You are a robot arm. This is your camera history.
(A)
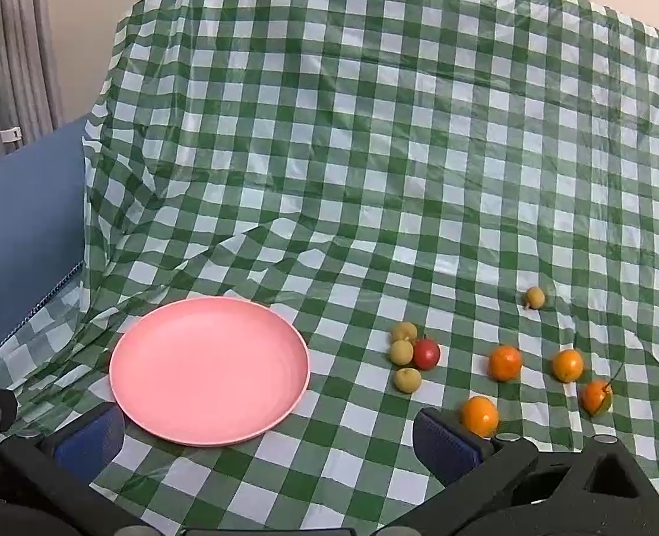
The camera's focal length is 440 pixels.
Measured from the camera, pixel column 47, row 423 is 13.3 inches away.
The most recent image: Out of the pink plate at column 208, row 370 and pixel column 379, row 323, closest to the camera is the pink plate at column 208, row 370.
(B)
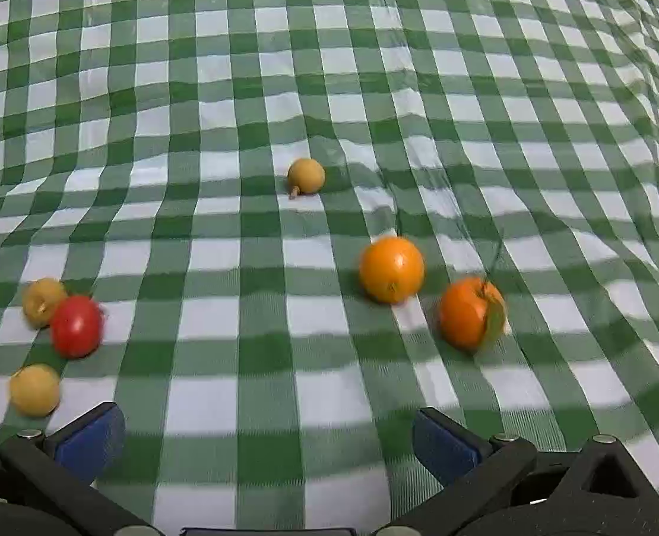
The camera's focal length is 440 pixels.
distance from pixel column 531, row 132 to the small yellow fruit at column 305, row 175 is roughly 8.9 inches
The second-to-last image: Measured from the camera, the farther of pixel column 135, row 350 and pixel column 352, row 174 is pixel column 352, row 174.
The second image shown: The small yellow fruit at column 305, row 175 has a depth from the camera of 12.7 inches.
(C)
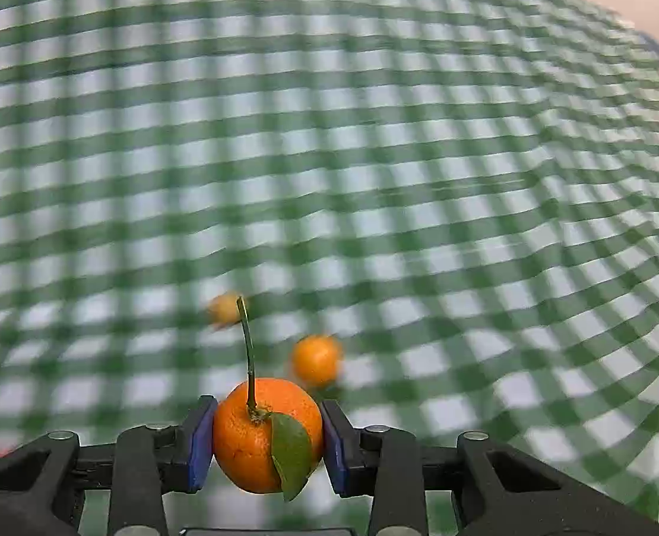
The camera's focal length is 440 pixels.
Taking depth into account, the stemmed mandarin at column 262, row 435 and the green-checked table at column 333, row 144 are 17.4 inches apart.
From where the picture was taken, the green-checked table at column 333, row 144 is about 20.1 inches away.
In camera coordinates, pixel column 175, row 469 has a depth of 3.3 inches.
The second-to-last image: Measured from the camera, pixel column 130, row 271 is 10.1 inches away.
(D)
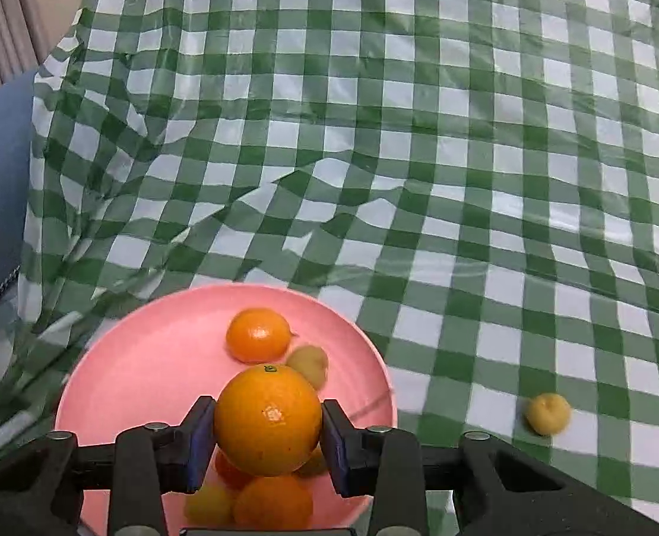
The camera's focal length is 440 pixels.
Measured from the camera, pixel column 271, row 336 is 10.7 inches away.
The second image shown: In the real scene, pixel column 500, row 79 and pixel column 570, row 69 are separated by 3.9 inches, point to point.
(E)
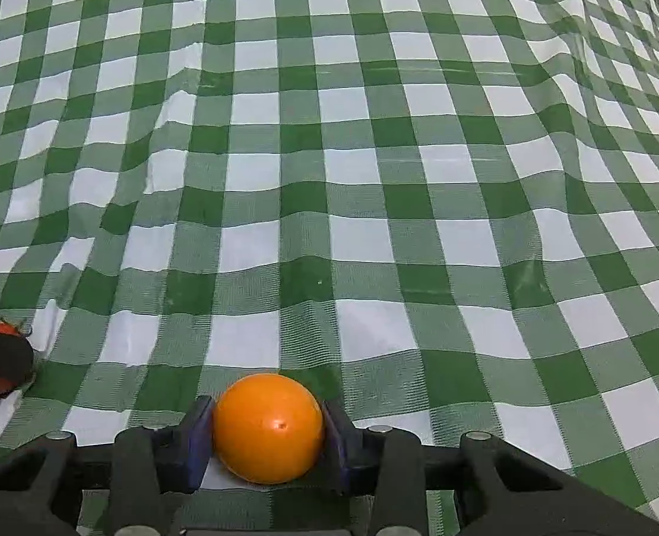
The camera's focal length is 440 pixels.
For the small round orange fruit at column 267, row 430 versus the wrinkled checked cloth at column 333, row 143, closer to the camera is the small round orange fruit.
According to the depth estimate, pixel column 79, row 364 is 7.1 inches from the camera.
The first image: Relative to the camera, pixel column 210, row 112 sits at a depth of 26.5 inches.
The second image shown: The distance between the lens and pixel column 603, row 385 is 8.0 inches.
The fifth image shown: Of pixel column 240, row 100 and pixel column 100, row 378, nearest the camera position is pixel column 100, row 378.
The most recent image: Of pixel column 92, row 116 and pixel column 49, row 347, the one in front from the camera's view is pixel column 49, row 347.
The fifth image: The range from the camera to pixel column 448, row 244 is 9.8 inches.
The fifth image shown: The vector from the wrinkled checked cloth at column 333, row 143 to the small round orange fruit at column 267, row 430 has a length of 8.9 inches.
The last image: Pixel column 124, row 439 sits 3.2 inches from the camera.
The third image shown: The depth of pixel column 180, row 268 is 16.8 inches.
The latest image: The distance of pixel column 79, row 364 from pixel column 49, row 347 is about 0.9 inches.
